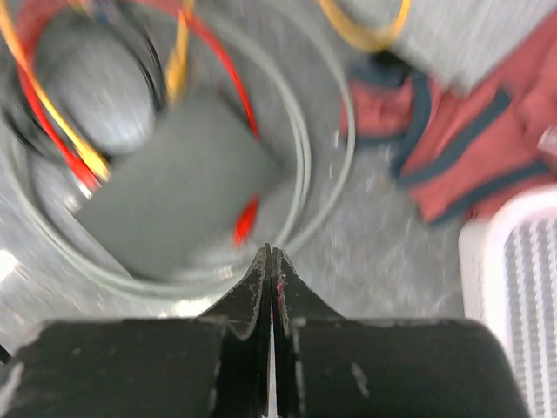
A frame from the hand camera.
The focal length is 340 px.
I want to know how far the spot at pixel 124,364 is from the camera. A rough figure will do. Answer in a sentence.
In this image, the depth of the spot at pixel 124,364 is roughly 3 cm.
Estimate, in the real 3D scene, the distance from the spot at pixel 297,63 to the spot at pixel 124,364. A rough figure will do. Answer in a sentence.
The distance separating the spot at pixel 297,63 and the spot at pixel 124,364 is roughly 31 cm.
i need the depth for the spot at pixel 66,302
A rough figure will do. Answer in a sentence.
The z-distance from the camera to the spot at pixel 66,302 is 32 cm.
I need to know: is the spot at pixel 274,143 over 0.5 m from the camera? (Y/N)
N
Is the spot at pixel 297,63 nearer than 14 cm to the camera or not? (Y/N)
N
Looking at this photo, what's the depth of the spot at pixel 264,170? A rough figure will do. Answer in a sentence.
The spot at pixel 264,170 sits 30 cm from the camera.
